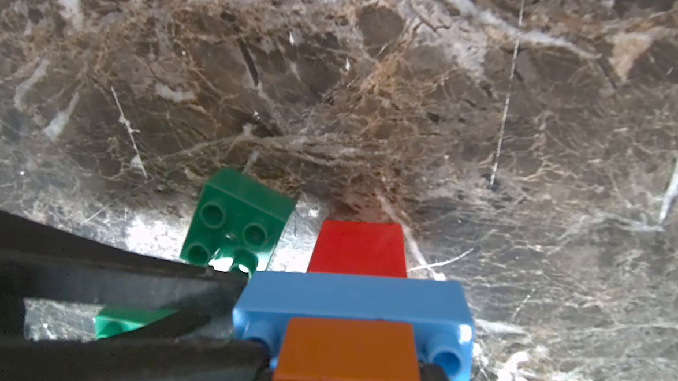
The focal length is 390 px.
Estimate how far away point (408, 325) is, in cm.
9.8
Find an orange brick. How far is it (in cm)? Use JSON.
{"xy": [344, 357], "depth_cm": 8.8}
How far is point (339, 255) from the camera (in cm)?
13.7
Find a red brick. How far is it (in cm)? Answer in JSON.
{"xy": [359, 248], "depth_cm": 14.1}
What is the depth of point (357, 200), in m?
0.155
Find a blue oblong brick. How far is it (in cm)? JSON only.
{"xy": [354, 295], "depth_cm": 11.0}
